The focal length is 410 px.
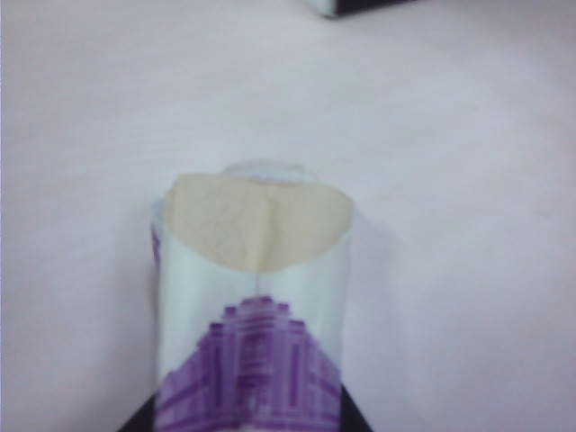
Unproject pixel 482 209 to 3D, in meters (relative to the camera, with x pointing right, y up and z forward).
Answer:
(0.067, 0.003, 0.146)

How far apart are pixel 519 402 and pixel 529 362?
13 mm

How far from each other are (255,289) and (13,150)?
0.100 metres

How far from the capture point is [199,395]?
72 mm

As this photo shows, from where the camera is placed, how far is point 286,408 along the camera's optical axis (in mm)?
72

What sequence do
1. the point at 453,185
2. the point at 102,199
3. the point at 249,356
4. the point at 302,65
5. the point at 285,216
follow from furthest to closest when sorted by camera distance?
1. the point at 302,65
2. the point at 453,185
3. the point at 102,199
4. the point at 285,216
5. the point at 249,356

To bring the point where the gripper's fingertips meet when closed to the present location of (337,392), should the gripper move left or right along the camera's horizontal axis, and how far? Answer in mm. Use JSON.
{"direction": "right", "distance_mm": 18}

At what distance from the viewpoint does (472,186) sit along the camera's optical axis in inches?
5.95

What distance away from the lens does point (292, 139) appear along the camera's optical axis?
0.151 metres

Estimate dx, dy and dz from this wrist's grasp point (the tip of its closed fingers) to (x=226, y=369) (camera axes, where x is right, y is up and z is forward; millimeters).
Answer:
(-3, 10, -20)

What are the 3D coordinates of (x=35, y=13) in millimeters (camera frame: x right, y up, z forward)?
(-108, 84, 169)

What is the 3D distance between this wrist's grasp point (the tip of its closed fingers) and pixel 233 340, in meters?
0.023

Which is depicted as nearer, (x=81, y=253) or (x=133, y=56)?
(x=81, y=253)

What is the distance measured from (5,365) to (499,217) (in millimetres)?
152

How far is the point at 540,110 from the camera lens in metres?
0.184

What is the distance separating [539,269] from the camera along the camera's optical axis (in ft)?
0.444

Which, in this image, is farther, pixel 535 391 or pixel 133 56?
pixel 133 56

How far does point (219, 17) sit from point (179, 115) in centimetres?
6.6

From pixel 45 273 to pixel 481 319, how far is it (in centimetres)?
12.3

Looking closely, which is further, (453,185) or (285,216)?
(453,185)

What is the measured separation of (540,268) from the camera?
136 millimetres

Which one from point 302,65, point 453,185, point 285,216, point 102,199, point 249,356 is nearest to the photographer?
point 249,356

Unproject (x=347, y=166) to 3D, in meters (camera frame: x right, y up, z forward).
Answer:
(0.019, 0.019, 0.148)

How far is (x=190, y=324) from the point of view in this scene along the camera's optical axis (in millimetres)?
79

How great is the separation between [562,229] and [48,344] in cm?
16.4

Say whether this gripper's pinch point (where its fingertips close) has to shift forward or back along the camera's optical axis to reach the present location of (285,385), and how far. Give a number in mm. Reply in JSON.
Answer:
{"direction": "back", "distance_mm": 20}

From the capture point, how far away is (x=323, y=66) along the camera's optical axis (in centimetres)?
17.8
